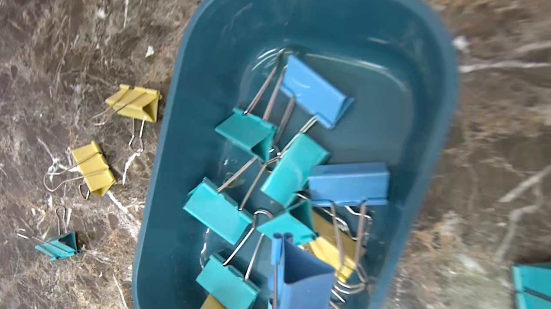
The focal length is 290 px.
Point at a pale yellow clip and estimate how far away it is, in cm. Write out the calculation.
Pixel: (90, 162)
Endpoints: (82, 147), (105, 192)
Span in pixels = sqrt((105 - 82)^2 + (192 - 147)^2) = 51 px
True span: about 5.4 cm
Distance from the camera = focal length * true span / span in pixels = 290 * 5.4 / 51 = 30.7 cm
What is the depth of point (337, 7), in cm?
16.4
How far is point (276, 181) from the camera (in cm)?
22.0
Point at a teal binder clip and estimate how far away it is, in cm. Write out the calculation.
Pixel: (293, 222)
Endpoints: (281, 212), (303, 244)
Span in pixels = sqrt((303 - 281)^2 + (244 - 212)^2) = 39 px
True span: about 2.5 cm
Distance from the camera = focal length * true span / span in pixels = 290 * 2.5 / 39 = 18.6 cm
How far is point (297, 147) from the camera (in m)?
0.213
